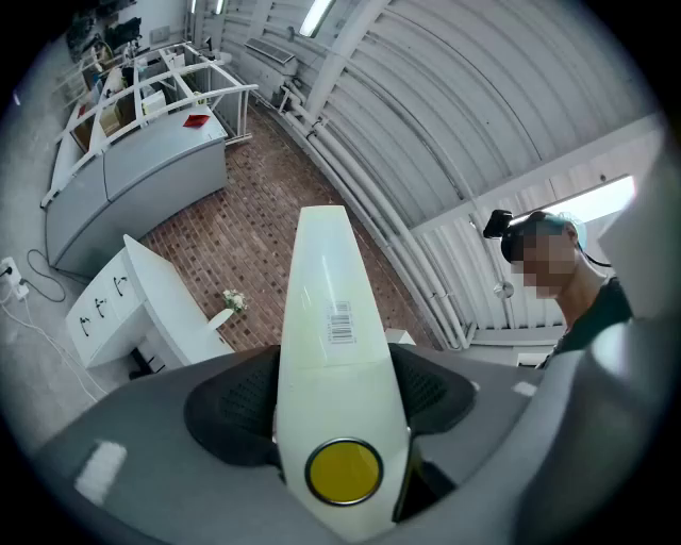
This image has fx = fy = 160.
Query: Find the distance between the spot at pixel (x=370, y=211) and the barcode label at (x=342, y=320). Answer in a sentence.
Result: That's roughly 170 centimeters.
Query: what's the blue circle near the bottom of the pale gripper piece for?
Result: The circle there is yellow with a dark rim, not blue, and its purpose isn't clear from the photo.
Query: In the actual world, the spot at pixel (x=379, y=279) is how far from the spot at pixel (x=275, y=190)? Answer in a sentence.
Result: That's roughly 147 centimeters.
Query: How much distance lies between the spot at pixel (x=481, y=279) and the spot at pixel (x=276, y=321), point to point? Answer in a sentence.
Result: They're about 227 centimeters apart.
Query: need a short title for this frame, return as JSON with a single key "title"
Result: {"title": "Fisheye gripper view of a workshop room with a person at the right"}
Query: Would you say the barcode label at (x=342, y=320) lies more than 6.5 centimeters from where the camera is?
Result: yes
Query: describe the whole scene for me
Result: A fisheye view looks past a pale gripper jaw with black side parts into a room with a brick-patterned floor and ribbed white walls or ceiling. On the left are a white drawer unit and a long grey counter with a white frame and assorted items behind it. A person with a blurred face and a head-mounted device is at the right edge.
